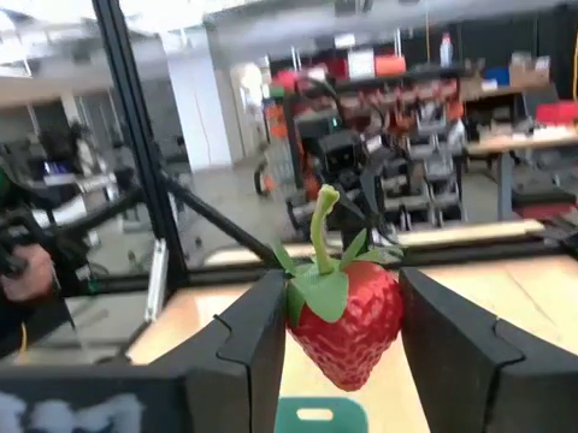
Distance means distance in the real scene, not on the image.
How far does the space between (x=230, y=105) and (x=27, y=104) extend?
7.085 ft

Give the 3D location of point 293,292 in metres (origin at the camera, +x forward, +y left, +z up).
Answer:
(0.095, -0.001, -0.019)

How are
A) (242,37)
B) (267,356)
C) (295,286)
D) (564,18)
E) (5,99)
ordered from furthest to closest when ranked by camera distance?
(242,37), (5,99), (564,18), (295,286), (267,356)

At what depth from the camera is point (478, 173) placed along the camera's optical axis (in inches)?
150.83

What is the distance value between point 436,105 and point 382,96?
0.950 ft

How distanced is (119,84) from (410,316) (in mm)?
709

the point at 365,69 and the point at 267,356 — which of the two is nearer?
the point at 267,356

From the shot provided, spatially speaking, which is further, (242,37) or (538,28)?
(242,37)

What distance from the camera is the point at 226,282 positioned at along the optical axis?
763 mm

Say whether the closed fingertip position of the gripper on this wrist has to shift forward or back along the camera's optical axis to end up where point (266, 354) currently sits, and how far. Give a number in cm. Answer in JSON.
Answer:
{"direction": "back", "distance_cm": 3.8}

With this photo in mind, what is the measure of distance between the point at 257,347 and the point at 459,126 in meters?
2.24

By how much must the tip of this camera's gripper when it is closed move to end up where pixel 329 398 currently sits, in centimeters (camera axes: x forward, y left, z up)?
(25.0, -2.3, -15.1)

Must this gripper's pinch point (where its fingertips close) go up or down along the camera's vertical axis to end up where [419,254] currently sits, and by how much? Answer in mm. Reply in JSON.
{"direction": "down", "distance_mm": 52}

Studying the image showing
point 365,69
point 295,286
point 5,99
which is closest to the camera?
point 295,286

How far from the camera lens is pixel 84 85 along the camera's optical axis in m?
4.31

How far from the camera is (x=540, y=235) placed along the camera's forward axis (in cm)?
70.3

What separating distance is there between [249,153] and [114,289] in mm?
4343

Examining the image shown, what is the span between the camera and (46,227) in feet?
2.49

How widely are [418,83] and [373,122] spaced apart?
0.979 ft

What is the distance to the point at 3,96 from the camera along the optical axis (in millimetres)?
3985

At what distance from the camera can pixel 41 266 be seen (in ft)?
2.43

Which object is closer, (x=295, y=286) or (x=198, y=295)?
(x=295, y=286)

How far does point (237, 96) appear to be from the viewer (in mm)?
4873

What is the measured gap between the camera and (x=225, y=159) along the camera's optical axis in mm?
5094

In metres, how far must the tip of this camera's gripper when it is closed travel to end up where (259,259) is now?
0.71

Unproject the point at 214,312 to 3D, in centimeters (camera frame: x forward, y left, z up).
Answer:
(67.0, 12.6, -16.4)

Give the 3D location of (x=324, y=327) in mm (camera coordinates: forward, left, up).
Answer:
(91, -8, -26)
